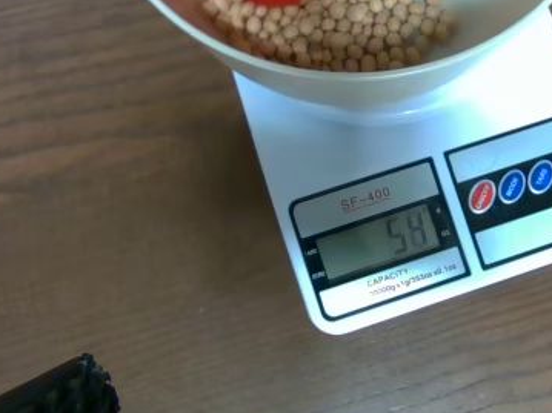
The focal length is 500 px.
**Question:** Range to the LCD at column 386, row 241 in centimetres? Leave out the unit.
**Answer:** 21.5

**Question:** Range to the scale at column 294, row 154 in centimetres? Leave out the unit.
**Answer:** 22.4

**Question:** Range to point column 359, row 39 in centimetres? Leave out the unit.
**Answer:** 20.6

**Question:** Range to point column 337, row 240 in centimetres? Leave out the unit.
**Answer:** 21.7

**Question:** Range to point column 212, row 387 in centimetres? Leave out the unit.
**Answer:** 23.1

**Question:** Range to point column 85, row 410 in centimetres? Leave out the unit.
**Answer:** 9.6

